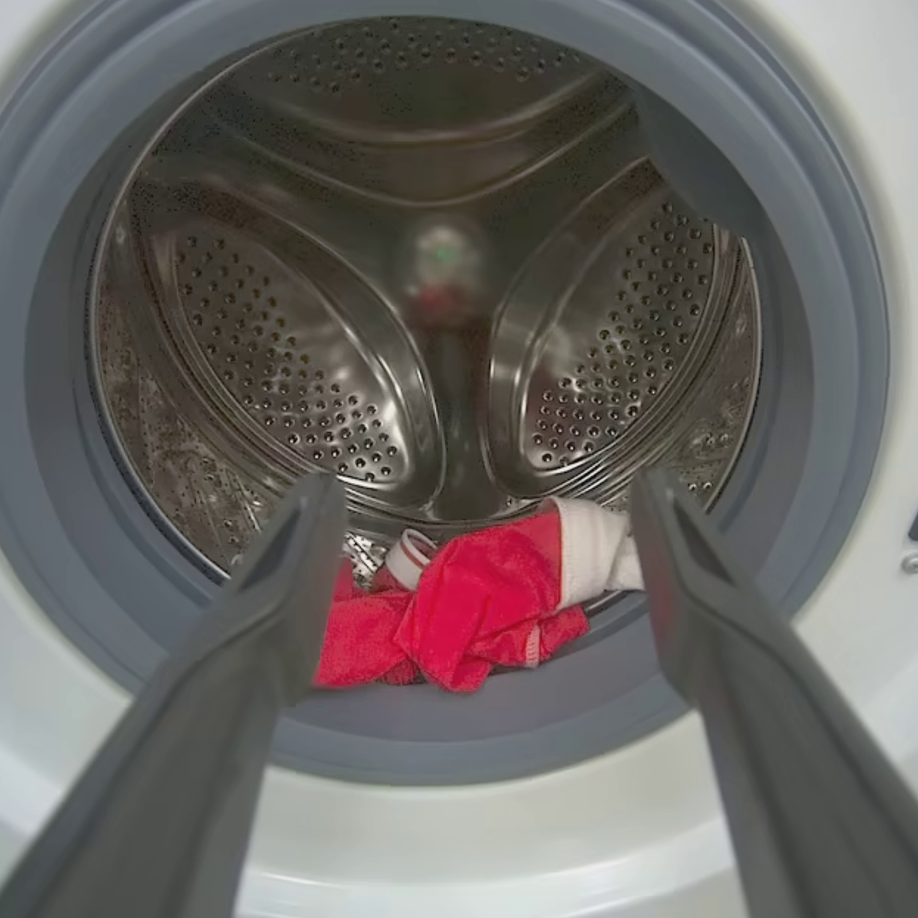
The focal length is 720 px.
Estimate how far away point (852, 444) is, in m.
0.261
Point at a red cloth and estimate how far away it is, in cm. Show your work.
Pixel: (481, 619)
Edge pixels: (427, 565), (463, 690)
Apparent size = √((463 − 427)² + (690 − 565)²) = 130 px
True size ≈ 6.2 cm
Distance from the camera = focal length × true size ÷ apparent size = 720 × 6.2 ÷ 130 = 34.3 cm
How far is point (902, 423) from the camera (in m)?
0.262
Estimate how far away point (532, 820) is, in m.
0.338
